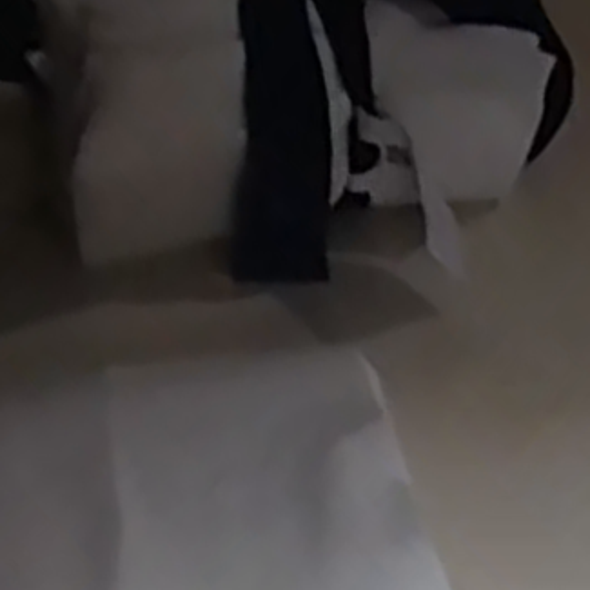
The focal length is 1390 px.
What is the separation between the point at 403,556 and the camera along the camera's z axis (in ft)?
1.31

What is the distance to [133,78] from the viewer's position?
52.9 centimetres

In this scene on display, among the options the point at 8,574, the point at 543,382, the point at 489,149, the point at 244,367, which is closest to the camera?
the point at 8,574

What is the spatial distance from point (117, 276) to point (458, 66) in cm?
16.3

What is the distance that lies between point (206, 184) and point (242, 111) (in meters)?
0.03

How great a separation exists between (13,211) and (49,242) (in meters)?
0.03

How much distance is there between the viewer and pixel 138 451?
44.8 cm

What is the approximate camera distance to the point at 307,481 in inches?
16.83

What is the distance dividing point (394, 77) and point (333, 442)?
188mm

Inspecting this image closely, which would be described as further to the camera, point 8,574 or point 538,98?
point 538,98

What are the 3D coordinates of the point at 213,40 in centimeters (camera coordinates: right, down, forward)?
(-3.0, -9.5, 54.3)

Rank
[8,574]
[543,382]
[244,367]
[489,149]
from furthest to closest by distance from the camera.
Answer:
1. [489,149]
2. [543,382]
3. [244,367]
4. [8,574]

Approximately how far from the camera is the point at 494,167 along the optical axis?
0.60 metres

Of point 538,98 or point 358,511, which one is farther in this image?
point 538,98

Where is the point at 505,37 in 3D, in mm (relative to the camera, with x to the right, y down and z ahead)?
(87, -106, 583)

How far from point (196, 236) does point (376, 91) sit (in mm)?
94

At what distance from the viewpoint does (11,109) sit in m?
0.63

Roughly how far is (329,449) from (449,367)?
0.348 ft

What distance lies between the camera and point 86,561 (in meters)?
0.41

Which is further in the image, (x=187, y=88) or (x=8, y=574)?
(x=187, y=88)

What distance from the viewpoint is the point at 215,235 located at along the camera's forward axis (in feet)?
1.90

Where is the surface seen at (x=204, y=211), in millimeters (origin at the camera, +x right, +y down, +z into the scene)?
(-36, -33, 574)

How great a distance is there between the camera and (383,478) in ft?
1.39
